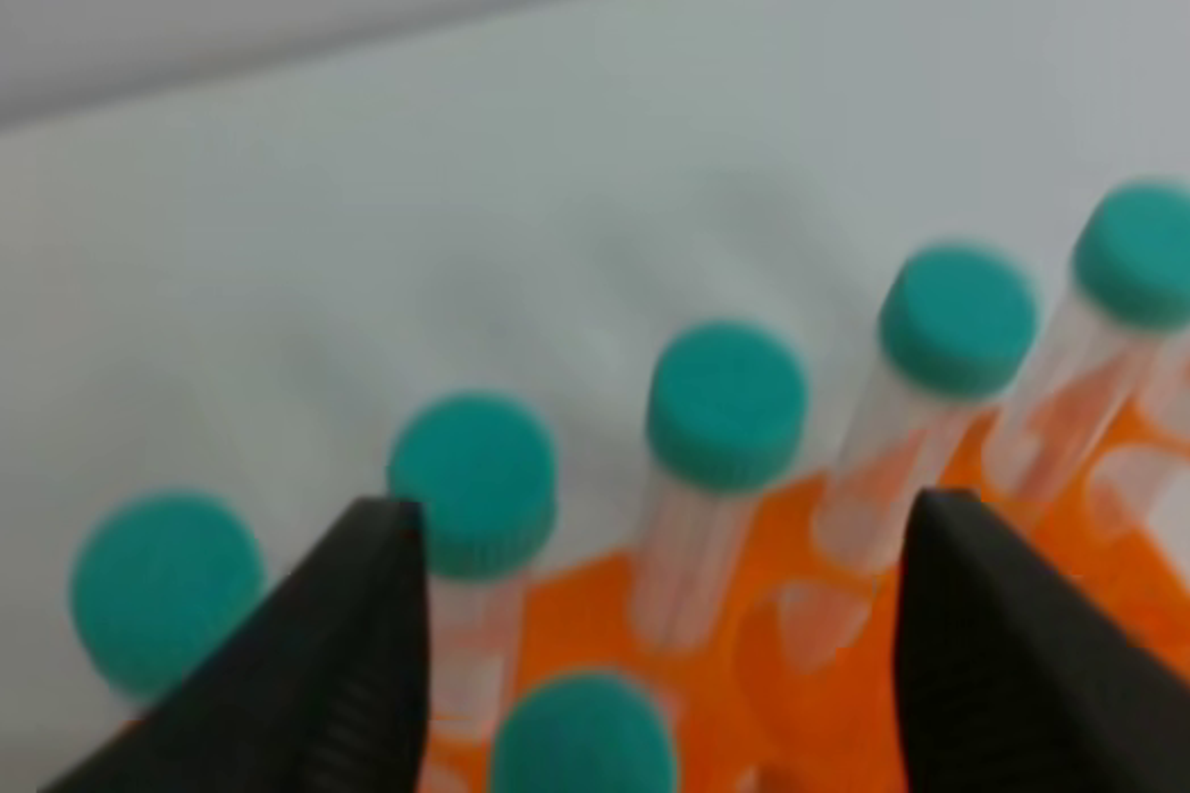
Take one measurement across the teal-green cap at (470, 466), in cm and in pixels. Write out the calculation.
Actual size ≈ 2.3 cm
Edge pixels: (438, 401), (520, 566)
Size in the image = √((520 − 438)² + (566 − 401)²) = 184 px
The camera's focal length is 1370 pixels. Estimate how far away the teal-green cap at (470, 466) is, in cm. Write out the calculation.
Depth = focal length × actual size / size in the image = 1370 × 2.3 / 184 = 17.1 cm
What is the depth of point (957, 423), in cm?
20.5
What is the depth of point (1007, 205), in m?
0.380
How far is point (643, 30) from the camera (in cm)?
41.1
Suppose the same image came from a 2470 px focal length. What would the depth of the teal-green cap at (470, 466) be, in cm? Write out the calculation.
Depth = focal length × actual size / size in the image = 2470 × 2.3 / 184 = 30.9 cm
